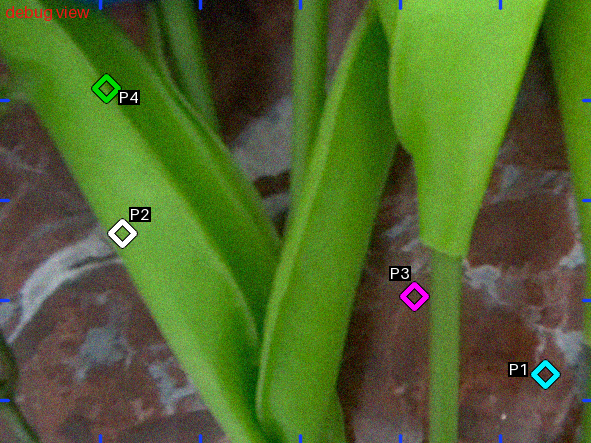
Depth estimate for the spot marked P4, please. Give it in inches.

3.0 in.

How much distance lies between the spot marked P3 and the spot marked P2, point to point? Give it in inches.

1.9 in.

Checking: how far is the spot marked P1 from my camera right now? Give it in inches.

3.3 in.

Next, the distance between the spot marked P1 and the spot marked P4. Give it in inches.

3.4 in.

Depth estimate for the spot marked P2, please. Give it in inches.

3.3 in.

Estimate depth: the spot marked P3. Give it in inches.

3.6 in.

